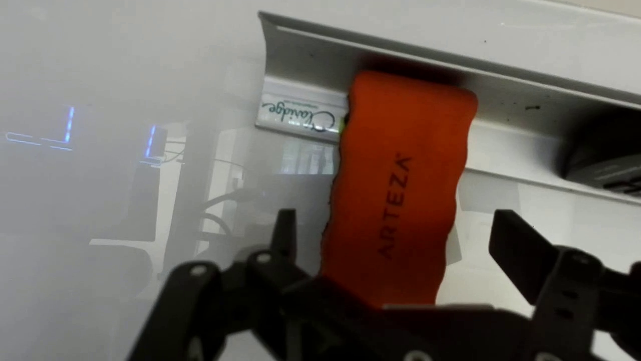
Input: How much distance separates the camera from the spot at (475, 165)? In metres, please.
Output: 0.197 meters
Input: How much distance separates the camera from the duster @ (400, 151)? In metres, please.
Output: 0.148 meters
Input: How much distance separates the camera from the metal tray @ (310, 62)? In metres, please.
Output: 0.162 meters
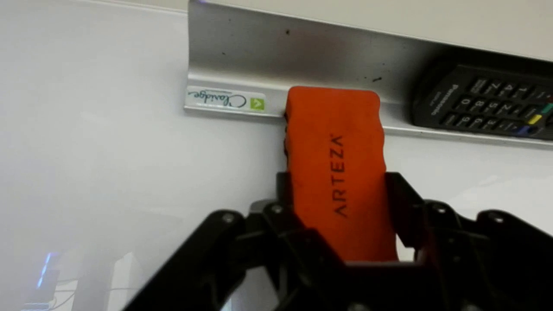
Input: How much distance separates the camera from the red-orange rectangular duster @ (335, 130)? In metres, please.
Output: 0.178 meters
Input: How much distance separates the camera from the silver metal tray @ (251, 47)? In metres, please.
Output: 0.197 meters
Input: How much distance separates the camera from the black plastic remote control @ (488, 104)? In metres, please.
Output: 0.219 meters
